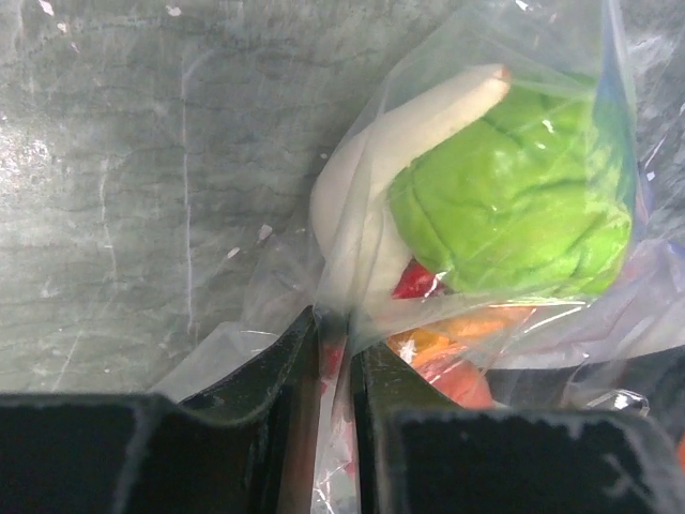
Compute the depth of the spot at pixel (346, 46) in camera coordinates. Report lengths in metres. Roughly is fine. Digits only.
0.13
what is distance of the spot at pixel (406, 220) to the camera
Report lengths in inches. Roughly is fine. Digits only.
5
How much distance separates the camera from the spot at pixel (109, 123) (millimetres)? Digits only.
122
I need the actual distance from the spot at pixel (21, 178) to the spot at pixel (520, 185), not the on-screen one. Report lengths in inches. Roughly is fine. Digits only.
5
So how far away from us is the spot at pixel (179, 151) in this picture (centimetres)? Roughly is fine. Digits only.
13
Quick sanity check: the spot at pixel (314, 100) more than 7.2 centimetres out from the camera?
yes
